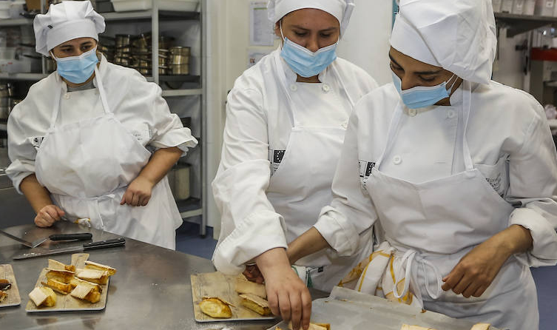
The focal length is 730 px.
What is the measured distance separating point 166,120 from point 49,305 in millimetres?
1219

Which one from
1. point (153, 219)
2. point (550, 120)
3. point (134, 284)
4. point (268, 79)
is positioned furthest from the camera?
point (550, 120)

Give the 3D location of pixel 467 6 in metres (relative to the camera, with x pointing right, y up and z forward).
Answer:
(0.38, 0.32, 1.52)

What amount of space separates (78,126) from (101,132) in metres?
0.09

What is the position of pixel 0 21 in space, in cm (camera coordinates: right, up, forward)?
(-228, 117, 596)

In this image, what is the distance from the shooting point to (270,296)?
1.49 metres

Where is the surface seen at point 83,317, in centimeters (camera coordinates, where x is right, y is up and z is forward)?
(-42, -33, 155)

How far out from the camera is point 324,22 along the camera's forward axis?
205 centimetres

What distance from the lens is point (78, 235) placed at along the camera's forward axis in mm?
2142

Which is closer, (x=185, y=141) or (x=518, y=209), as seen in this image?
(x=518, y=209)

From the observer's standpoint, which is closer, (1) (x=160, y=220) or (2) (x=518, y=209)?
(2) (x=518, y=209)

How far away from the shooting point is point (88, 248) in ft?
6.76

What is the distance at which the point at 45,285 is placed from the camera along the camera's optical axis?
170cm

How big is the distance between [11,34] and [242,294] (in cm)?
535

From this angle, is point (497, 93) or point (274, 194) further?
point (274, 194)

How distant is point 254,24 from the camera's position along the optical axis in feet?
16.9

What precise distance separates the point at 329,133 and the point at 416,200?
485mm

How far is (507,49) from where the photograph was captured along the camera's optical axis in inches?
240

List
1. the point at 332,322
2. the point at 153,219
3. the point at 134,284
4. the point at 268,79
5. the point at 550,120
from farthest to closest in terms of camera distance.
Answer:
the point at 550,120, the point at 153,219, the point at 268,79, the point at 134,284, the point at 332,322

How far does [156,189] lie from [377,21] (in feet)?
7.17

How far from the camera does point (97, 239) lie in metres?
2.16

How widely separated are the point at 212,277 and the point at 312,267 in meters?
0.44

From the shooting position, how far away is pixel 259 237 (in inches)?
64.5
